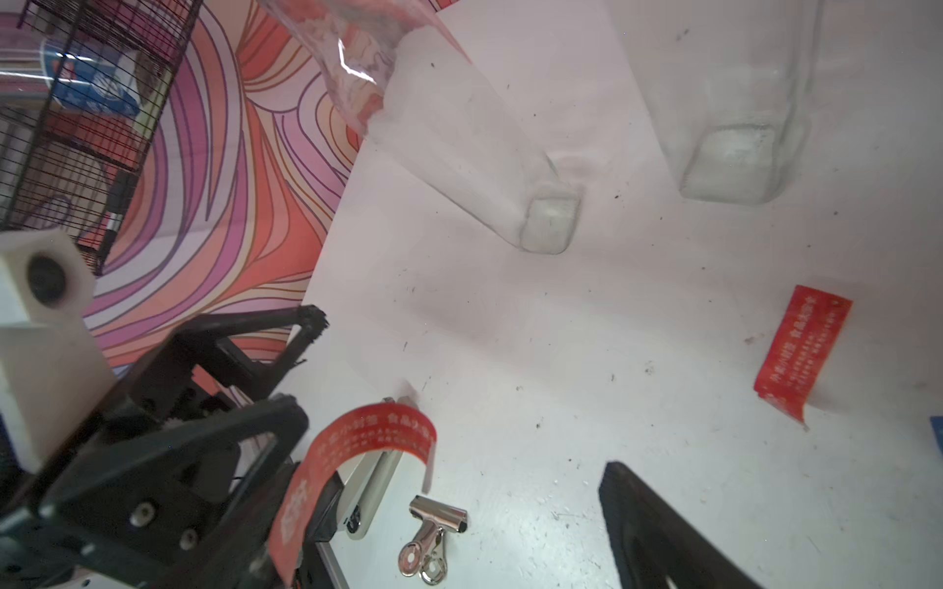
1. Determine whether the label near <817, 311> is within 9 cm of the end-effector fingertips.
No
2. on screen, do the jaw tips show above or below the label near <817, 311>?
Below
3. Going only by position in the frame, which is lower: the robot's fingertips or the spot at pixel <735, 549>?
The spot at pixel <735, 549>
